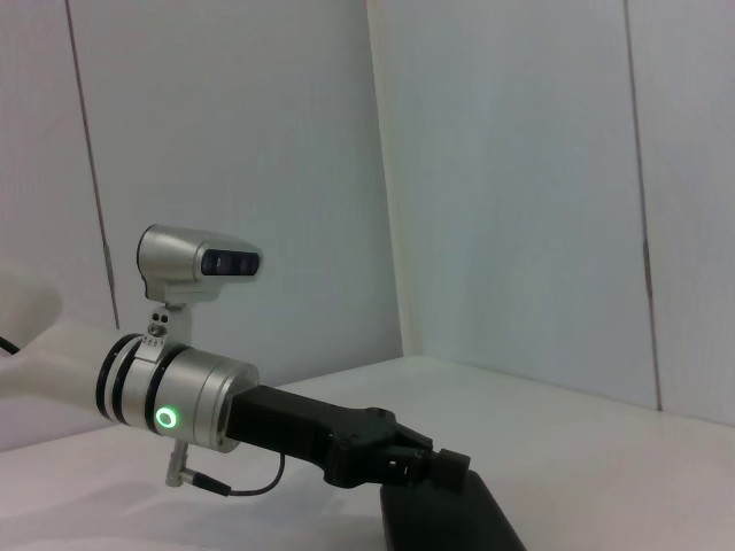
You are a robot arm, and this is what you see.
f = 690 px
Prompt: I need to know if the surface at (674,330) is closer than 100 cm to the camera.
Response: yep

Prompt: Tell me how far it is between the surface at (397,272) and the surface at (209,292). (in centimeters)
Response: 56

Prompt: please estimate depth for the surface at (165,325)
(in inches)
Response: 17

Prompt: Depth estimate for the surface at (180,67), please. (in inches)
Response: 31

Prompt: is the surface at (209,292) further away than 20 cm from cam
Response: yep

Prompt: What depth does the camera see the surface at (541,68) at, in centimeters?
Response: 69

